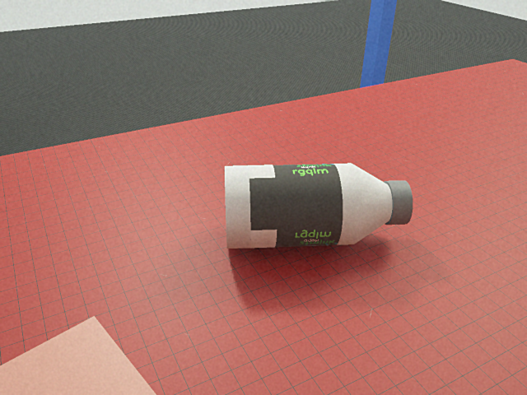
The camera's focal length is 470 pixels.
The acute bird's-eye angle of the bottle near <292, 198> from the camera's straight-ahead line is 85 degrees.
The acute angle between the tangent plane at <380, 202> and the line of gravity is 29 degrees.
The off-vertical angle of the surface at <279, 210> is 29 degrees.
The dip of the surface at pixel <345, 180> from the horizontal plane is 23 degrees.
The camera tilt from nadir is 57 degrees.
